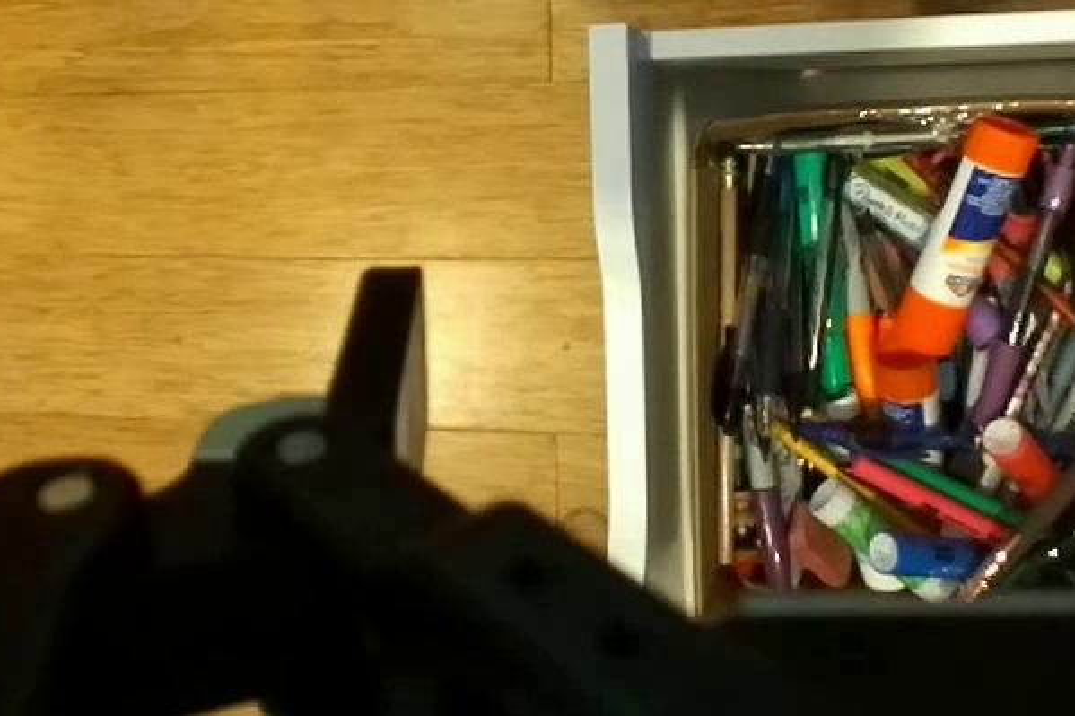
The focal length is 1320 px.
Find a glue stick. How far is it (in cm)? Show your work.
Pixel: (998, 146)
Endpoints: (914, 352), (1012, 122)
Size in pixels = √((1012 - 914)² + (352 - 122)²) = 250 px
Real size ≈ 10.6 cm
Depth = focal length × real size / size in pixels = 1320 × 10.6 / 250 = 56.0 cm
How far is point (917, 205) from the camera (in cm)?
56.7
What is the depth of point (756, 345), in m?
0.576
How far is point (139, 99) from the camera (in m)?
1.149
